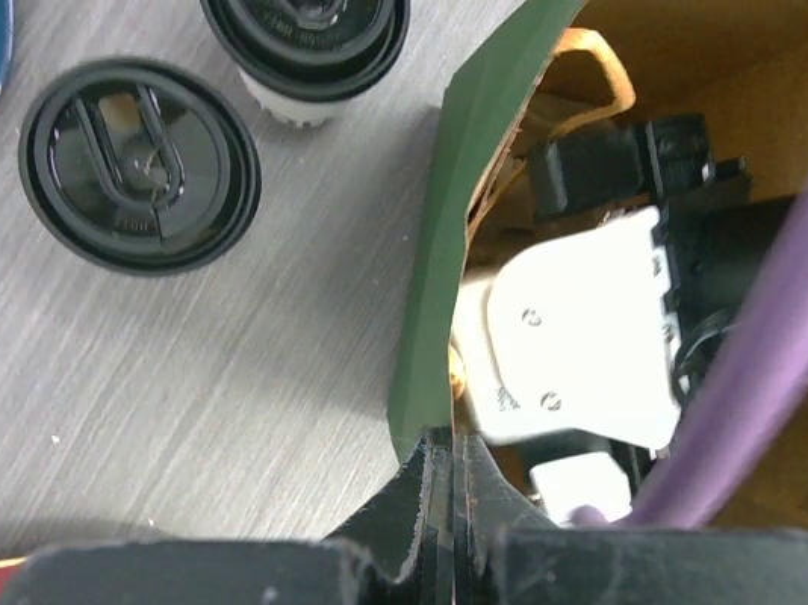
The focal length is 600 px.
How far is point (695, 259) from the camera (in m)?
0.18
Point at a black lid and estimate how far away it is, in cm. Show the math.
Pixel: (141, 170)
Edges: (64, 242), (214, 92)
Size in the image = √((214 - 64)² + (242 - 92)²) = 212 px
Real size ≈ 8.5 cm
Depth = focal length · real size / size in the image = 600 · 8.5 / 212 = 24.1 cm
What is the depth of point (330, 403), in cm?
38.8
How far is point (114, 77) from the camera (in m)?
0.22
